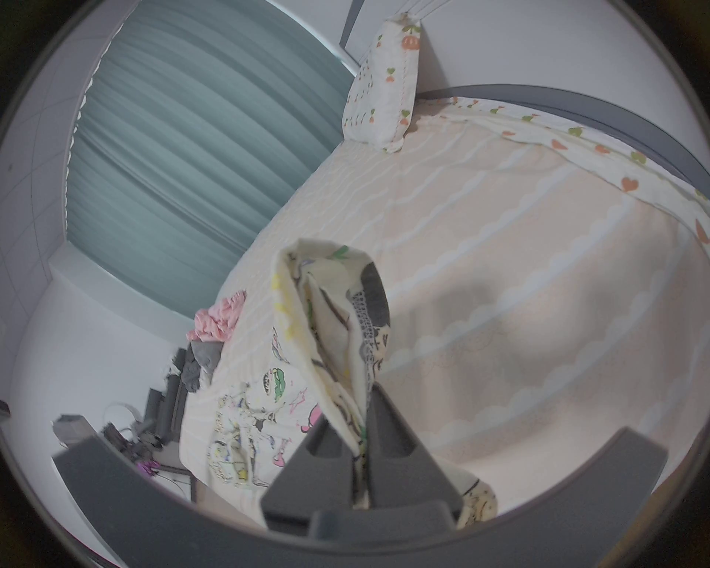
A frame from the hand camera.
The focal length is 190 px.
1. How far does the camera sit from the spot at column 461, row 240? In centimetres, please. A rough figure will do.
That's 19 cm.
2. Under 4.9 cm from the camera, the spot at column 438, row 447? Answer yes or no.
No.
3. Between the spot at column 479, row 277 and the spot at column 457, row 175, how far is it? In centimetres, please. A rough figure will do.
My estimate is 17 cm.
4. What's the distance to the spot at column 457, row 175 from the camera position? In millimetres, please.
It's about 234 mm away.
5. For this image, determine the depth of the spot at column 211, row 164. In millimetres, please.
1119 mm or so.
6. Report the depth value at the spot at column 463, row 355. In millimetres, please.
It's about 140 mm away.
